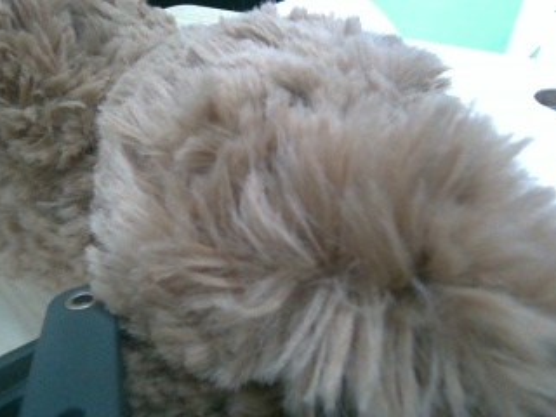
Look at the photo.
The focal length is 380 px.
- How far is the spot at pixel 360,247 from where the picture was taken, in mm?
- approximately 63 mm
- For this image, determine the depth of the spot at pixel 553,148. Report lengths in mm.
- approximately 254 mm
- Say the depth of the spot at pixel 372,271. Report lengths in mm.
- approximately 62 mm
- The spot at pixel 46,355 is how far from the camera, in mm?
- approximately 62 mm
